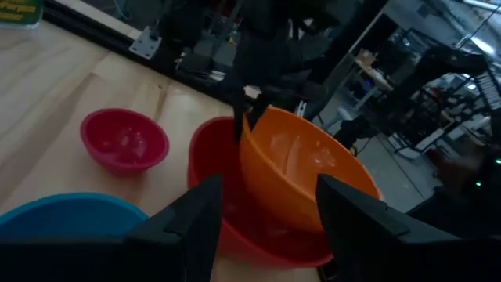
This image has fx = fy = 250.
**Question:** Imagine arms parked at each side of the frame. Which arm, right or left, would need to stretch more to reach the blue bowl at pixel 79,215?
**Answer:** right

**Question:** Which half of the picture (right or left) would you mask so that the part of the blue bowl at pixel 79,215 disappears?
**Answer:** left

